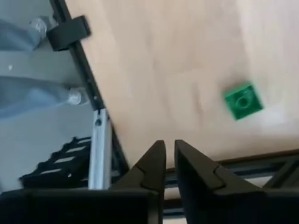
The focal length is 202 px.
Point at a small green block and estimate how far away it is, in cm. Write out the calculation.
Pixel: (243, 101)
Opposite edges: (236, 88), (249, 115)
Size in the image = √((249 − 236)² + (115 − 88)²) = 30 px
Real size ≈ 3.1 cm
Depth = focal length × real size ÷ size in the image = 202 × 3.1 ÷ 30 = 20.9 cm
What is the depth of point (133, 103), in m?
0.260
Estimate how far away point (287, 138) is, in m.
0.228
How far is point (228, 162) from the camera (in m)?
0.254
